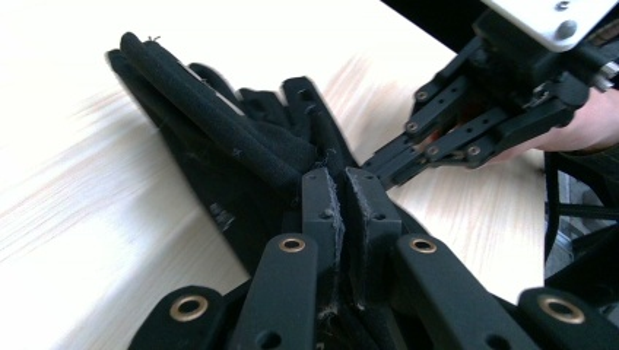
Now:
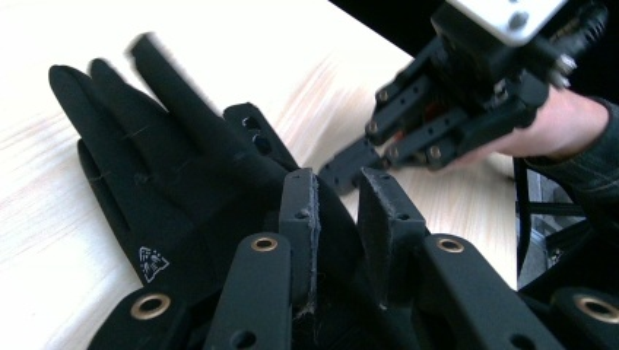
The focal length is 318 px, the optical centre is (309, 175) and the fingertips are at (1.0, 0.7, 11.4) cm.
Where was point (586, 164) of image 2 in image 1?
[618, 156]
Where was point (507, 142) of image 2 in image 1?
[544, 139]
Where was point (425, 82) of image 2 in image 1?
[463, 82]
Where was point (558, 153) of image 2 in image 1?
[591, 148]
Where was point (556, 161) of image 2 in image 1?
[588, 153]
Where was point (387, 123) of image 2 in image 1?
[426, 122]
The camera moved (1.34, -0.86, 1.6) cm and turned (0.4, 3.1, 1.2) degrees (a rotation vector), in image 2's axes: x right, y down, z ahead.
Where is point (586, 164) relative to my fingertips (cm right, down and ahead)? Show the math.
Same point in image 1: (618, 156)
Lens distortion: small, but the point shifts too little to triangulate reliably
Depth by eye: about 26.0 cm
Right of the camera: about 22.9 cm
Down from the camera: about -0.9 cm
From the fingertips = (right, down, depth) - fingertips = (22.9, -0.9, 26.0) - (1.0, 0.7, 11.4) = (21.9, -1.6, 14.6) cm
If I closed now, would that point be between the fingertips? no
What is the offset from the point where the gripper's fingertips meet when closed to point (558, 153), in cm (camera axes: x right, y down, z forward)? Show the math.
Same point in image 1: (591, 148)
Lens distortion: small
Without the rotation = (591, 148) rotated by (-0.4, -3.1, -1.2) degrees = (561, 146)
Parallax in y = 146 - 153 = -7 px, too small to triangulate
Depth by eye: about 25.8 cm
Right of the camera: about 20.4 cm
Down from the camera: about -1.8 cm
From the fingertips = (right, down, depth) - fingertips = (20.4, -1.8, 25.8) - (1.0, 0.7, 11.4) = (19.4, -2.5, 14.4) cm
If I closed now, would that point be between the fingertips? no
